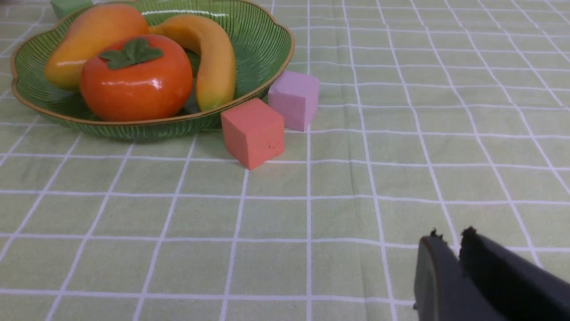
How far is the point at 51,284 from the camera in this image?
0.793ft

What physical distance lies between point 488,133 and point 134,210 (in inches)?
11.49

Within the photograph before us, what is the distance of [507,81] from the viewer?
0.412m

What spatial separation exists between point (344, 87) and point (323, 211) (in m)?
0.165

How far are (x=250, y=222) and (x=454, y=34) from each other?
0.370 m

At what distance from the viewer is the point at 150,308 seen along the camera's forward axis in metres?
0.230

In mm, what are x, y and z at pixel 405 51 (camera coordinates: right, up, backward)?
(126, 131, -458)

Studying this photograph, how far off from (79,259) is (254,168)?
0.133 m

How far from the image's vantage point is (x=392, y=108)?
0.376 m

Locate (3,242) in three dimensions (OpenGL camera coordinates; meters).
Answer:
(-0.189, -0.049, -0.263)

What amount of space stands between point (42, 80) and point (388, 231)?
12.80 inches

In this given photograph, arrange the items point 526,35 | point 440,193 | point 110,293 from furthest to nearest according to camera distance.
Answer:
point 526,35
point 440,193
point 110,293

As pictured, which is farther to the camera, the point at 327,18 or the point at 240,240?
the point at 327,18

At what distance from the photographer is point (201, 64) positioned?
0.354 meters

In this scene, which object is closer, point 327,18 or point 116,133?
point 116,133

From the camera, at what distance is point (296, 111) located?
338mm

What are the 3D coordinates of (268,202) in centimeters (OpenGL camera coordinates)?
(-1.8, -2.5, -28.9)

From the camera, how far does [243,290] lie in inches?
9.40

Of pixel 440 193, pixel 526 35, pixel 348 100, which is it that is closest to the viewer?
pixel 440 193

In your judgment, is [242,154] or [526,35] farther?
[526,35]

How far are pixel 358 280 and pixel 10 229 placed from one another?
232 millimetres

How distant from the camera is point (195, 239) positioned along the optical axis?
0.265 meters

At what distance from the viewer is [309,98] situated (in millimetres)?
334
